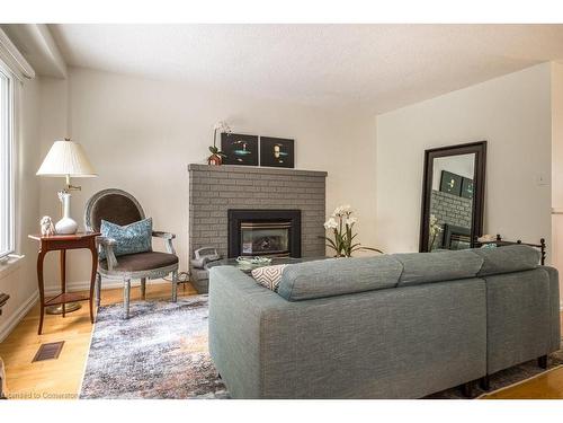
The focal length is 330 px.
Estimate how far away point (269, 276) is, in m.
1.455
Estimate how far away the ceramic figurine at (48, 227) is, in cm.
254.9
